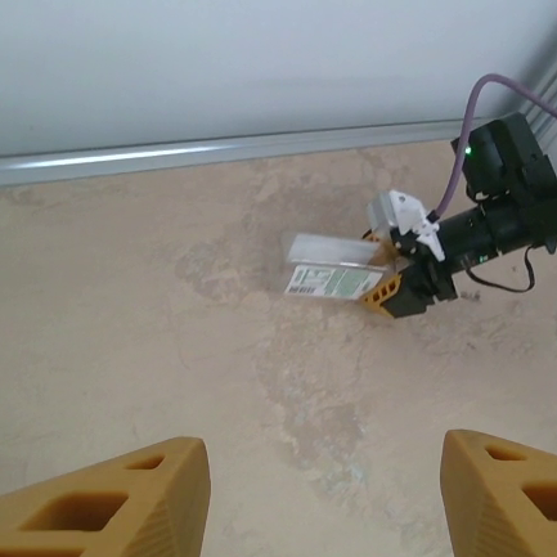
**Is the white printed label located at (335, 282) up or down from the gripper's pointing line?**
Move down.

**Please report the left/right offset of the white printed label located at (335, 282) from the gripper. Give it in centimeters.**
It's 1.5 centimeters to the right.

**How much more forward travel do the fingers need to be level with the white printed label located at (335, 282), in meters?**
0.395 meters from the fingertips.

